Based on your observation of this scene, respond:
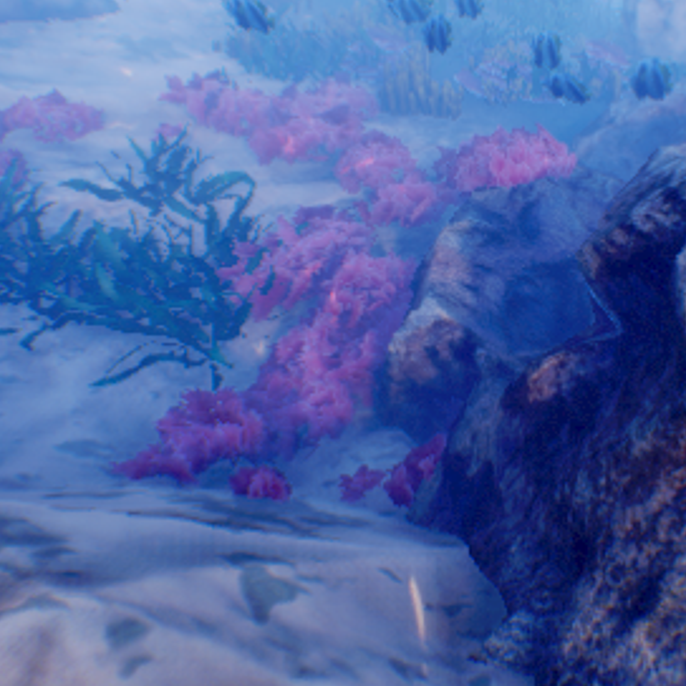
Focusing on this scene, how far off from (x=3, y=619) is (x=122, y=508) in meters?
1.92

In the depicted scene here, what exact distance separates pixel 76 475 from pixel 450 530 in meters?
2.92

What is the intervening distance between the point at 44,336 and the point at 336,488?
3.58 meters

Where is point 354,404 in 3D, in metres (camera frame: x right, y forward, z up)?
(0.17, 7.87, -0.56)

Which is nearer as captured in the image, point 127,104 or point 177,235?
point 177,235

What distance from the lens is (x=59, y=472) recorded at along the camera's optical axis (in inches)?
262

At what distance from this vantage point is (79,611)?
269cm

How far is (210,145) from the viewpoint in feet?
40.3

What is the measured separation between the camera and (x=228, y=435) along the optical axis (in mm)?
6662

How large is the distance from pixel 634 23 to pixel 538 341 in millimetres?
11438

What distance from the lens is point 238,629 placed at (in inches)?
119

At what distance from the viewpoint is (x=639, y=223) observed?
459cm

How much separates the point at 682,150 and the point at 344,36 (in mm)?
11190

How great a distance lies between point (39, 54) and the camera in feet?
46.4

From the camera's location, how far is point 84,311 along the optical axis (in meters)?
9.09

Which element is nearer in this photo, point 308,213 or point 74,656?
point 74,656

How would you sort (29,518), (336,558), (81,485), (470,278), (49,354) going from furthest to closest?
(49,354)
(470,278)
(81,485)
(336,558)
(29,518)

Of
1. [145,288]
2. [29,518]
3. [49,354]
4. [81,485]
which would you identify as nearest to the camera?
[29,518]

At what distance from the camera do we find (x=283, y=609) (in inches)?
127

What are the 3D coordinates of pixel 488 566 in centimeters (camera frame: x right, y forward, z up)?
(85, 461, -124)

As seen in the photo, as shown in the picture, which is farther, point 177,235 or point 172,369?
point 177,235

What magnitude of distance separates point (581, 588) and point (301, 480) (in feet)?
12.0

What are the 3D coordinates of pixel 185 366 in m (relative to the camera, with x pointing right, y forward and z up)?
(-1.47, 8.59, -0.19)
